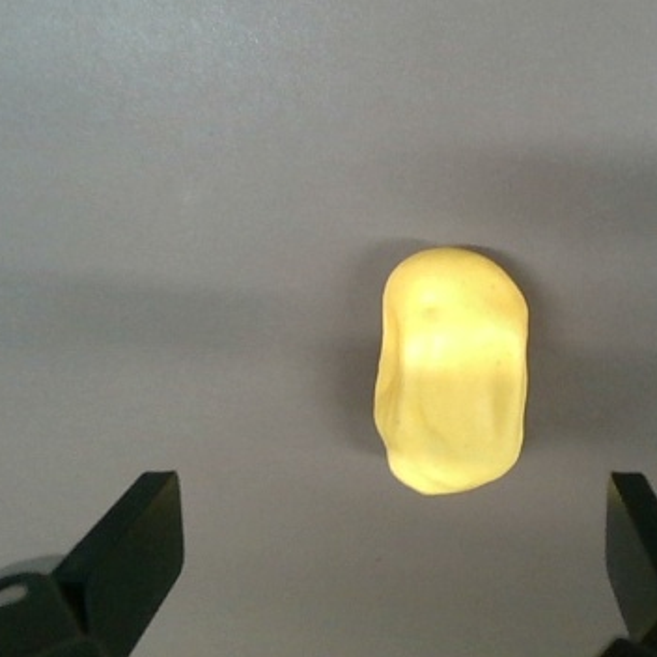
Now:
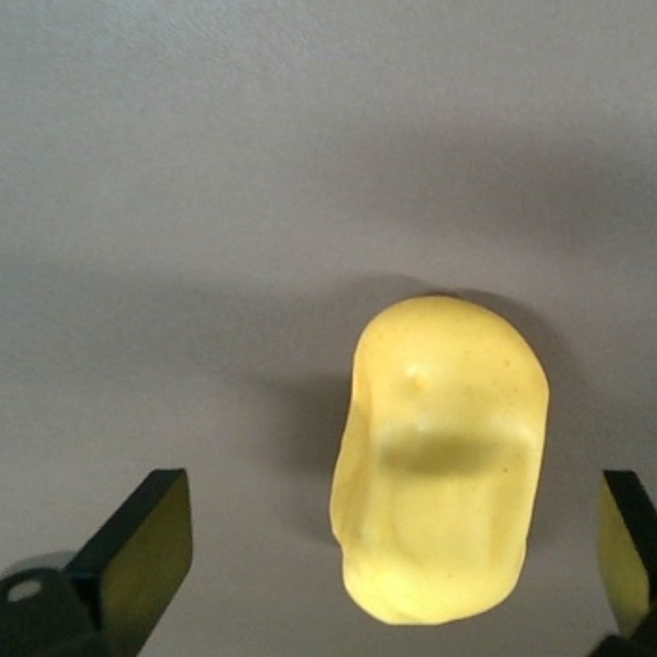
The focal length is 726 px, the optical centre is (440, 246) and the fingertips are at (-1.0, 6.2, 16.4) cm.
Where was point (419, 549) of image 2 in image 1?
[442, 428]
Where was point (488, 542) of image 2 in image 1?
[492, 419]
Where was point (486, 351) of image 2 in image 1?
[477, 280]
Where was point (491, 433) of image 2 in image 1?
[486, 337]
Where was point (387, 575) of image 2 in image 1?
[421, 451]
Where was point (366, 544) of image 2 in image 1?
[403, 427]
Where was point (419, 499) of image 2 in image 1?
[438, 390]
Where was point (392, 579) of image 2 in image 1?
[426, 454]
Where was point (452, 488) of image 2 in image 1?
[461, 380]
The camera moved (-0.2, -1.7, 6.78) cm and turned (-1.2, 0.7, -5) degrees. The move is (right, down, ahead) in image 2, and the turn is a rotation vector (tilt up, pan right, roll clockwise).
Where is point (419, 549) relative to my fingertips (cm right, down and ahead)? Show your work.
In image 1: (442, 428)
Lens distortion: small
With the camera's turn undone = (442, 428) rotated by (1.2, -0.7, 5) degrees = (418, 411)
Disparity in y = 411 − 549 = -138 px
Pixels from centre = 411 − 246 = 165 px
Depth = (focal length × move down − pixels from centre × move ahead) / disparity = (726 × (-1.7) − 165 × 6.78) / (-138) = (-1234.2 − 1118.7) / (-138) = -2352.9 / (-138) = 17.1 cm
Right of the camera = (x − centre x) × depth / focal length = (419 − 440) × 17.1 / 726 = -0.5 cm
Down from the camera = (y − centre y) × depth / focal length = (549 − 246) × 17.1 / 726 = 7.1 cm
From the fingertips = (right, down, depth) − fingertips = (-0.5, 7.1, 17.1) − (-1.0, 6.2, 16.4) = (0.5, 0.9, 0.7) cm
Between the fingers? yes
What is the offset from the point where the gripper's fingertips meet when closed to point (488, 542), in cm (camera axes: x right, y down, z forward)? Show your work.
In image 1: (492, 419)
Lens distortion: small
With the camera's turn undone = (492, 419) rotated by (1.2, -0.7, 5) degrees = (468, 406)
Disparity in y = 406 − 542 = -136 px
Pixels from centre = 406 − 246 = 160 px
Depth = (focal length × move down − pixels from centre × move ahead) / disparity = (726 × (-1.7) − 160 × 6.78) / (-136) = (-1234.2 − 1084.8) / (-136) = -2319 / (-136) = 17.1 cm
Right of the camera = (x − centre x) × depth / focal length = (488 − 440) × 17.1 / 726 = 1.1 cm
Down from the camera = (y − centre y) × depth / focal length = (542 − 246) × 17.1 / 726 = 7.0 cm
From the fingertips = (right, down, depth) − fingertips = (1.1, 7.0, 17.1) − (-1.0, 6.2, 16.4) = (2.1, 0.8, 0.7) cm
Between the fingers? maybe
